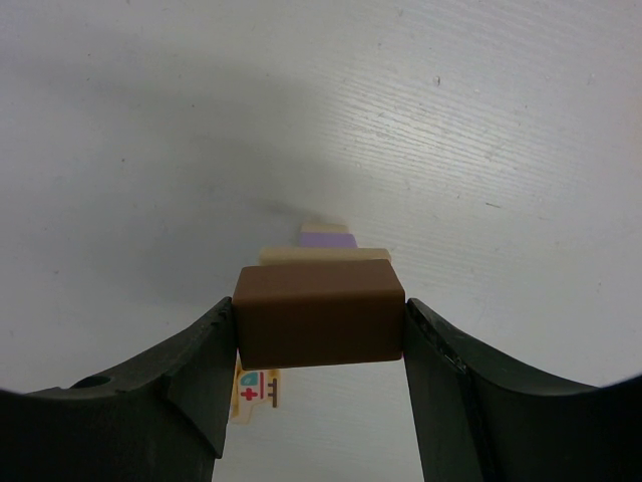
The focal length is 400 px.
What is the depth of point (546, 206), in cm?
24.5
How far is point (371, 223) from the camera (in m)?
0.25
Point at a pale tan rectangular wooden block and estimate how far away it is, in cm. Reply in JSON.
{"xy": [308, 226], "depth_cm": 24.3}
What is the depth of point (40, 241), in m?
0.24
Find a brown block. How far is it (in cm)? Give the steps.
Position in the image: (315, 313)
Edges: (235, 318), (405, 308)
Apparent size = √((405 - 235)² + (318 - 308)²) = 170 px
Physical size ≈ 5.7 cm
Distance = focal length · physical size / apparent size = 400 · 5.7 / 170 = 13.4 cm
